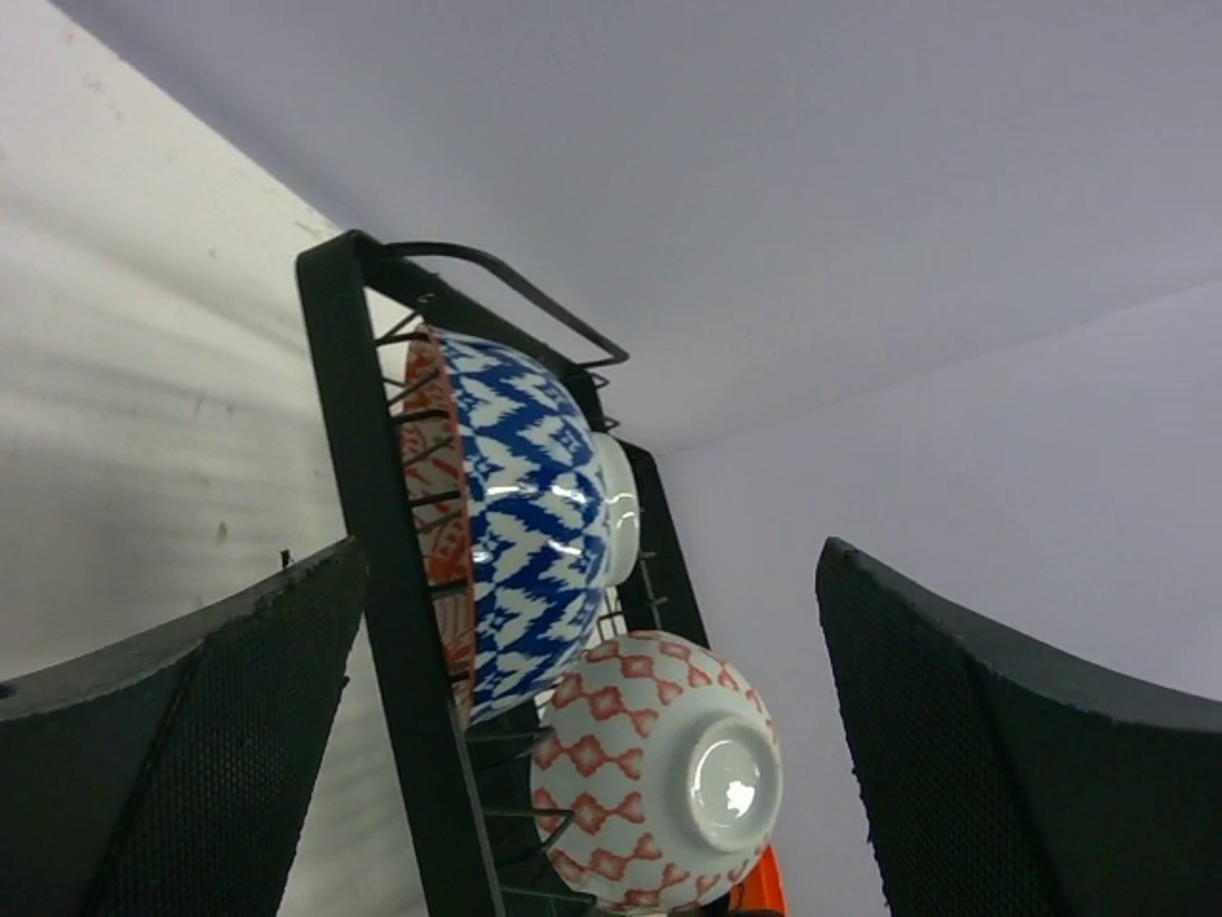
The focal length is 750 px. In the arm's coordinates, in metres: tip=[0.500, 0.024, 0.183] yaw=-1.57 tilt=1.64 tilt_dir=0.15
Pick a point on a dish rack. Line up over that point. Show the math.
Dish rack: pixel (482, 858)
Spot straight below the gripper: left of the image
Gap right in the image ≈ 0.050 m
Gap up in the image ≈ -0.024 m
Image right, in the arm's axes = (cos(yaw), sin(yaw)) = (cos(-1.57), sin(-1.57)) = (0.001, -1.000)
Image up, in the arm's axes = (-sin(yaw), cos(yaw)) = (1.000, 0.001)
Move = gap right · image right + gap up · image up = 0.050 · (0.001, -1.000) + (-0.024) · (1.000, 0.001) = (-0.024, -0.050) m
Goal = tip + move = (0.500, 0.024) + (-0.024, -0.050) = (0.476, -0.026) m
Length of the move = √((-0.024)² + (-0.050)²) = 0.055 m
Lined up already (within 0.02 m)? 0.055 ≥ 0.02, so no
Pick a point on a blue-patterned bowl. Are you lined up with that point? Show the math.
Blue-patterned bowl: pixel (531, 472)
Spot straight below the gripper: left of the image
Gap right in the image ≈ -0.006 m (measured in the arm's xy plane; from this camera angle, the point appears right of the landing spot)
Gap up in the image ≈ 0.036 m
Image right, in the arm's axes = (cos(yaw), sin(yaw)) = (cos(-1.57), sin(-1.57)) = (0.001, -1.000)
Image up, in the arm's axes = (-sin(yaw), cos(yaw)) = (1.000, 0.001)
Move = gap right · image right + gap up · image up = -0.006 · (0.001, -1.000) + 0.036 · (1.000, 0.001) = (0.036, 0.006) m
Goal = tip + move = (0.500, 0.024) + (0.036, 0.006) = (0.536, 0.030) m
Length of the move = √(0.036² + 0.006²) = 0.036 m
Lined up (within 0.02 m)? 0.036 ≥ 0.02, so no
